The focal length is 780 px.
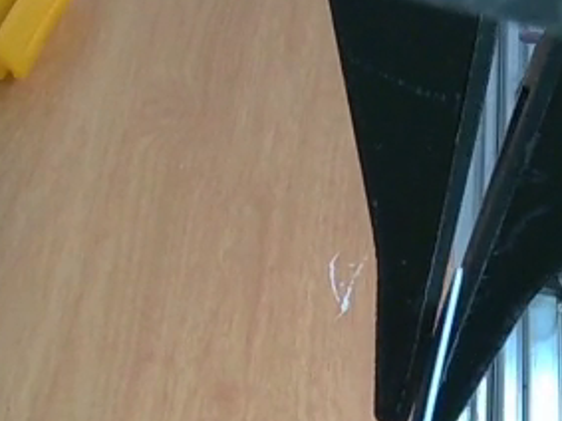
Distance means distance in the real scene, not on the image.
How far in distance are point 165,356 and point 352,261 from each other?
0.142 m

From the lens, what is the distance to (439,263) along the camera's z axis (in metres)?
0.112

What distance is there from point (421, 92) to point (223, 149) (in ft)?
1.624

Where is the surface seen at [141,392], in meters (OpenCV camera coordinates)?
(-0.084, 0.112, 0.487)

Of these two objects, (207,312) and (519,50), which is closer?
(207,312)

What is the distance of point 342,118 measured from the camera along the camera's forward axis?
612mm

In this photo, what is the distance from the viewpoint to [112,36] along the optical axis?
0.638 m

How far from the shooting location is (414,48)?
9.5 centimetres

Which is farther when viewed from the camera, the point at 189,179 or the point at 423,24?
the point at 189,179

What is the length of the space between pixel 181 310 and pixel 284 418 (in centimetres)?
9.8

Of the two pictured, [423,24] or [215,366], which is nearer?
[423,24]

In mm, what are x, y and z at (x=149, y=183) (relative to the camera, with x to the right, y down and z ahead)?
(-89, -17, 569)

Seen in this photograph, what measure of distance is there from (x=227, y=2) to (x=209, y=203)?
193 mm

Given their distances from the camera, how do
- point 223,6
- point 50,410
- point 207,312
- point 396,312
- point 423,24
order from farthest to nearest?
point 223,6, point 207,312, point 50,410, point 396,312, point 423,24

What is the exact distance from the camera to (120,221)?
1.808ft

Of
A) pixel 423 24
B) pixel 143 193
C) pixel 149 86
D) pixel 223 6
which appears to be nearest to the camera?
pixel 423 24

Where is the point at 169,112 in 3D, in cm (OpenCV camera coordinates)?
(-7.9, -7.1, 60.3)

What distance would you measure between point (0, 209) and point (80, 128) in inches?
3.24

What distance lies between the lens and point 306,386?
0.494m

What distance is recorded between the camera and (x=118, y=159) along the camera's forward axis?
22.76 inches

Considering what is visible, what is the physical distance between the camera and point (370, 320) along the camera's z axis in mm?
521

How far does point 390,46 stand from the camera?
9.6 cm

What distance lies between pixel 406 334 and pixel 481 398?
40.8 cm
